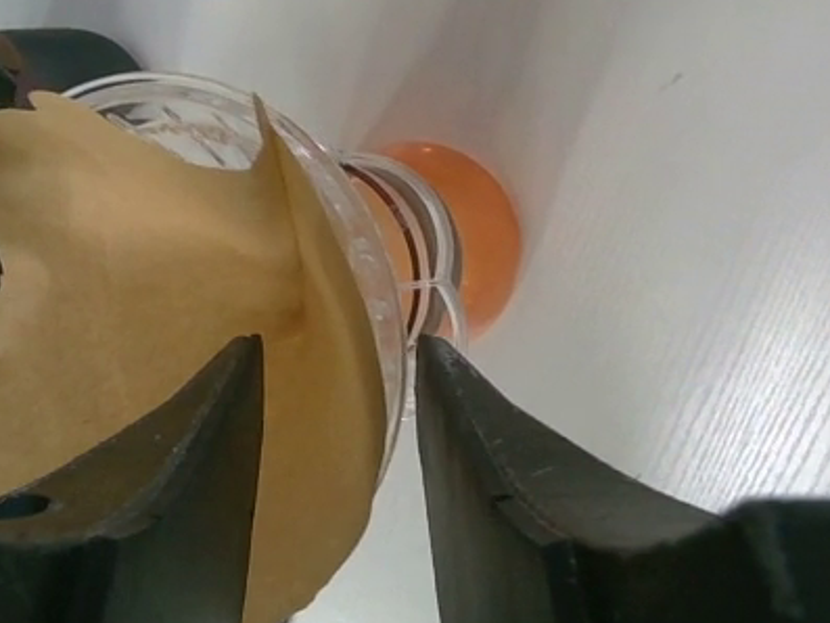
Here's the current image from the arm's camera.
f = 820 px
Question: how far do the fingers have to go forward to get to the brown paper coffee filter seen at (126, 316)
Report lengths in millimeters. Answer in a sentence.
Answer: The forward distance from the fingertips along the gripper's pointing direction to the brown paper coffee filter seen at (126, 316) is 6 millimeters.

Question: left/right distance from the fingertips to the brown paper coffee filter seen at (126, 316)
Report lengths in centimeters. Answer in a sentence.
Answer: With respect to the gripper tips, the lateral displacement of the brown paper coffee filter seen at (126, 316) is 3.9 centimeters left.

